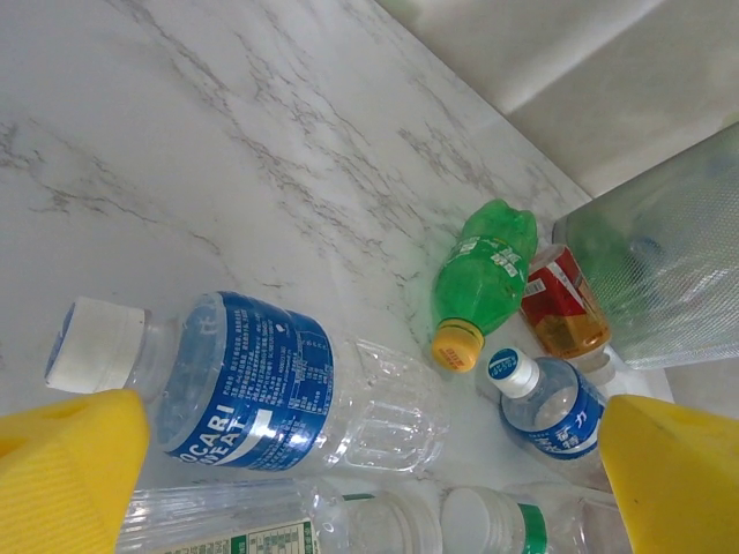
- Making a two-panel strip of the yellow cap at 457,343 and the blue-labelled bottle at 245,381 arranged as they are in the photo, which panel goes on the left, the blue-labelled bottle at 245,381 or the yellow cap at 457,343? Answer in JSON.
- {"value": "the blue-labelled bottle"}
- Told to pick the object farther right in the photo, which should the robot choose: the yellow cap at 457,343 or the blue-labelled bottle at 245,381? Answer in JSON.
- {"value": "the yellow cap"}
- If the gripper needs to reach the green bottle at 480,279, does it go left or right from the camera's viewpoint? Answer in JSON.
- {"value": "right"}
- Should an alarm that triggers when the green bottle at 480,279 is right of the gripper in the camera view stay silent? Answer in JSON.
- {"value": "no"}
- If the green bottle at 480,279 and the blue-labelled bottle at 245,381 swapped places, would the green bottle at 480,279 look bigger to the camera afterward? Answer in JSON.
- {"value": "yes"}
